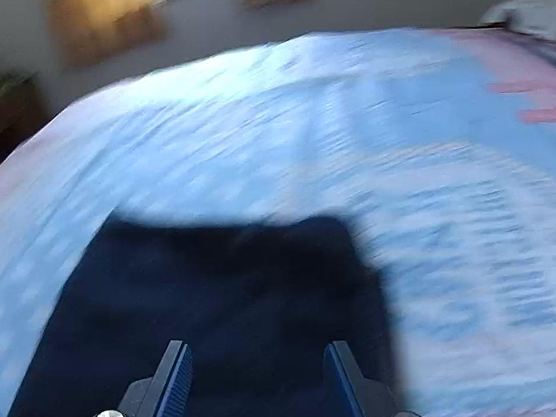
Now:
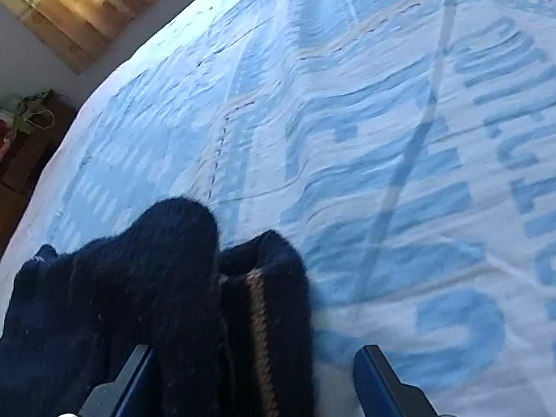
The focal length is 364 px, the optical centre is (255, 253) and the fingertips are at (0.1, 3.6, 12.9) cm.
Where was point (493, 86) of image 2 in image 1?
[482, 215]
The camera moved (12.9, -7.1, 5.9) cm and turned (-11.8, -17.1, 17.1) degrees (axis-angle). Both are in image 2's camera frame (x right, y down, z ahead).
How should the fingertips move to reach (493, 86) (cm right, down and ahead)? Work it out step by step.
Match in image 1: (482, 215)
Lens distortion: too large to triangulate
Depth ≈ 12.4 cm
Right of the camera ≈ 10.7 cm
Down from the camera ≈ -7.5 cm
Offset = (right, down, depth) − fingertips = (10.7, -7.5, 12.4) − (0.1, 3.6, 12.9) = (10.6, -11.1, -0.5) cm
Between the fingers? no
